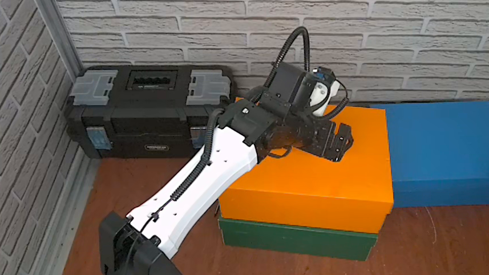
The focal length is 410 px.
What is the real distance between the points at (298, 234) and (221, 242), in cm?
19.8
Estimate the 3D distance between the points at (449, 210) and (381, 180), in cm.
34.4
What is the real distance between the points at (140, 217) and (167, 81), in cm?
62.8
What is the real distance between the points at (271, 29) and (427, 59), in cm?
43.5
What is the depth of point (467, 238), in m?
0.98
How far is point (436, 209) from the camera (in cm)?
103.2
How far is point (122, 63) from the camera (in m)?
1.13
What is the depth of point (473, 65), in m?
1.15
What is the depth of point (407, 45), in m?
1.10
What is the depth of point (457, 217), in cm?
101.5
